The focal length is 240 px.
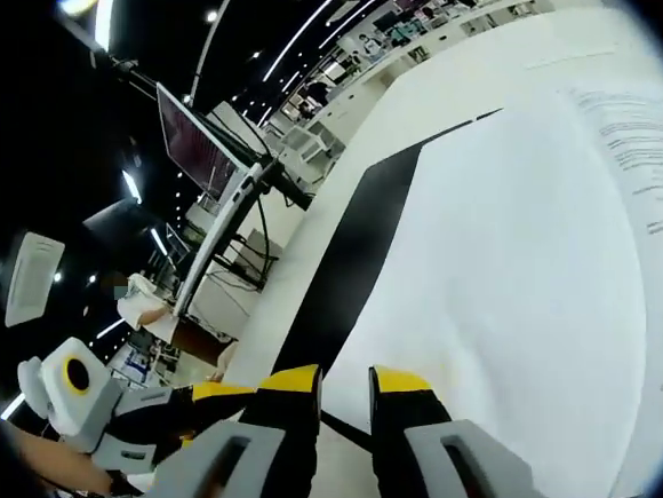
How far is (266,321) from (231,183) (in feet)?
0.832

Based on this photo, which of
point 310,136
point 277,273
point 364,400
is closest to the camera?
point 364,400

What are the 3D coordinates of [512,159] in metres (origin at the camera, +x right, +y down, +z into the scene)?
(0.137, -0.072, 0.137)

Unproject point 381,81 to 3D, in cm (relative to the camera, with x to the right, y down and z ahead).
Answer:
(54.2, -191.9, 223.5)

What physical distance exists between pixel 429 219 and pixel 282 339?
7.85 inches

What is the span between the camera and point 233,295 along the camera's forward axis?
1546 mm

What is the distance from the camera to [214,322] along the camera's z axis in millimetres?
1506

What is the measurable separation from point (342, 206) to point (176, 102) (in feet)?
1.064

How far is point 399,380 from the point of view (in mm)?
98

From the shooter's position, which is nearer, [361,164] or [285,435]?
[285,435]

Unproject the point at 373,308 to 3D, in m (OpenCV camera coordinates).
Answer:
(0.031, 0.045, 0.176)

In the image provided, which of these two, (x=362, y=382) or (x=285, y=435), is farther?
(x=362, y=382)

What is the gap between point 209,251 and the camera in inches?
12.86

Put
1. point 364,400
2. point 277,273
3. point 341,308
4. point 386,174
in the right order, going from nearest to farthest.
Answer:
point 364,400
point 341,308
point 386,174
point 277,273

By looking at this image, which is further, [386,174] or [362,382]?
[386,174]

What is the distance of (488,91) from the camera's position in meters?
0.223

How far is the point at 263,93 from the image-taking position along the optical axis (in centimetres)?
456.0

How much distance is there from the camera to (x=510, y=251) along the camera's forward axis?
108 mm

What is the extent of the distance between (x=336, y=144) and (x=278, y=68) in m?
3.303

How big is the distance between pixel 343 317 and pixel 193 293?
0.825ft

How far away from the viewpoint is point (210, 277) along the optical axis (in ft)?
4.789

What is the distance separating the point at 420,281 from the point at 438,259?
20mm

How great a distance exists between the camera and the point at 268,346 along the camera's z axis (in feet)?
0.907
